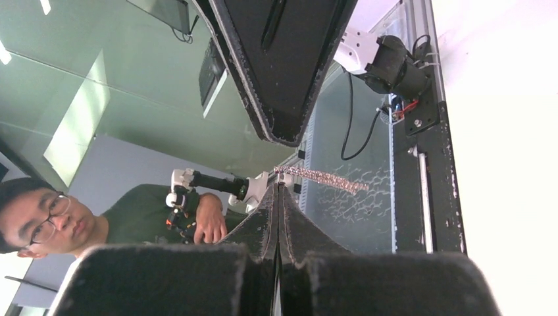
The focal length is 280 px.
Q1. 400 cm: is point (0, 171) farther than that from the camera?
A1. no

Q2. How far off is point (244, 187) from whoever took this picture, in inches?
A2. 46.2

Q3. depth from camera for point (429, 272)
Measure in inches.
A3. 1.2

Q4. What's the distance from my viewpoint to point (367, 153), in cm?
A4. 64.4

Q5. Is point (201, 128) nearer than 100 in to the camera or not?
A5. yes

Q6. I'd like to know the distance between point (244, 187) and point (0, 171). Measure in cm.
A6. 287.2

